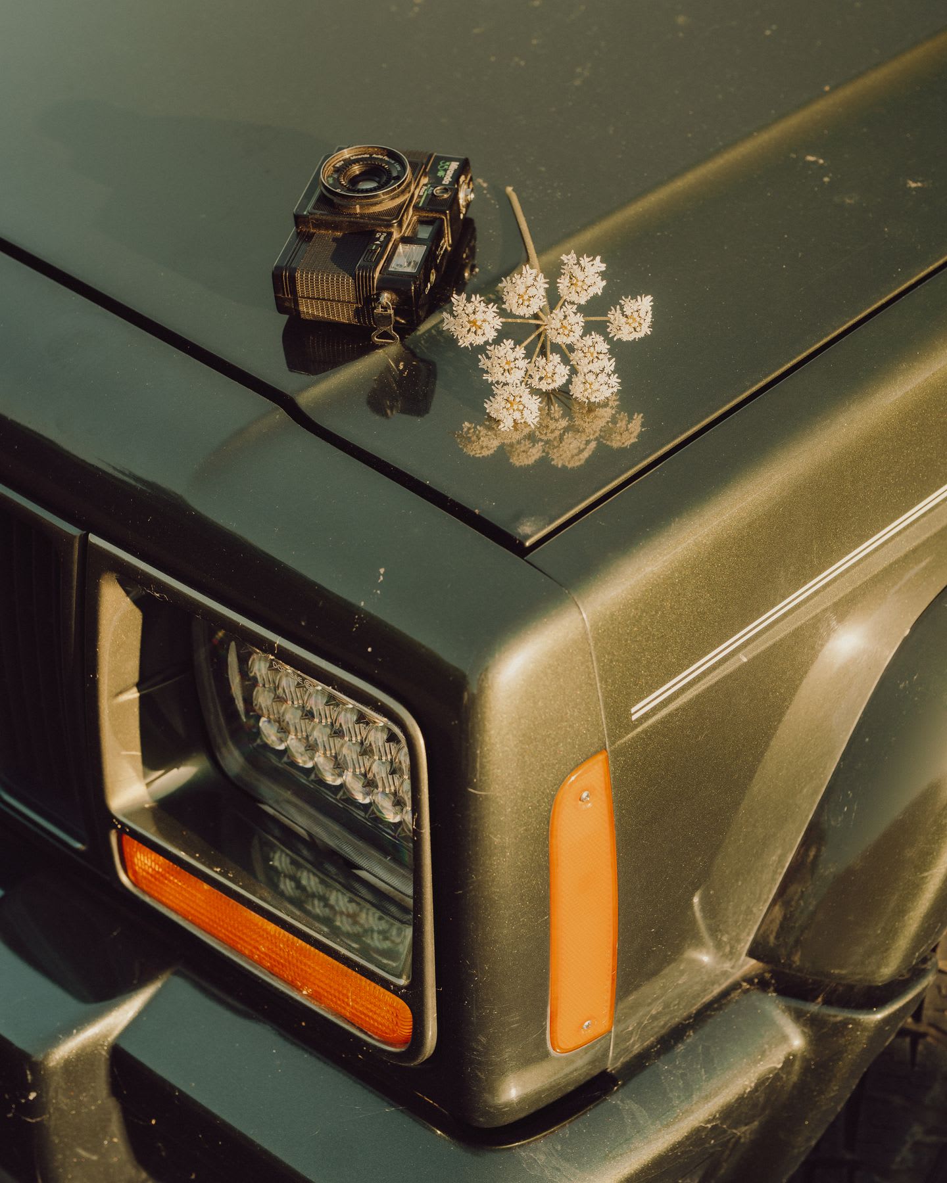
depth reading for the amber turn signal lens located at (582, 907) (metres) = 0.96
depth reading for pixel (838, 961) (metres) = 1.07
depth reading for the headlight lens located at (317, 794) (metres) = 1.03
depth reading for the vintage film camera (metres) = 1.02
